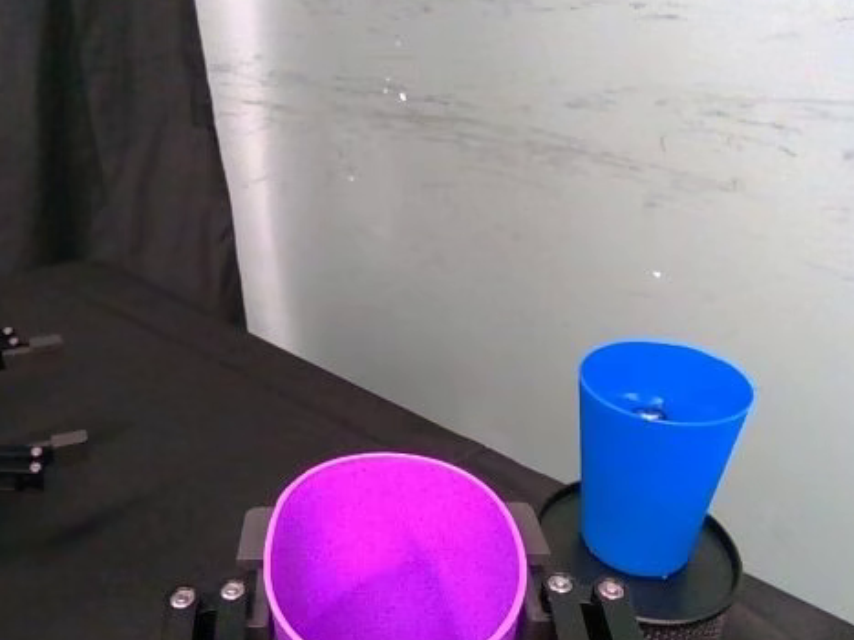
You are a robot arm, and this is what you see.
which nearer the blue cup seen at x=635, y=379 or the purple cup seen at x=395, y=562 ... the purple cup
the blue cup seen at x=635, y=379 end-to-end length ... 0.094 m
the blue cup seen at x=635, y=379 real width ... 0.051 m
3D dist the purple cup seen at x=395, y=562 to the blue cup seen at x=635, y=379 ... 0.183 m
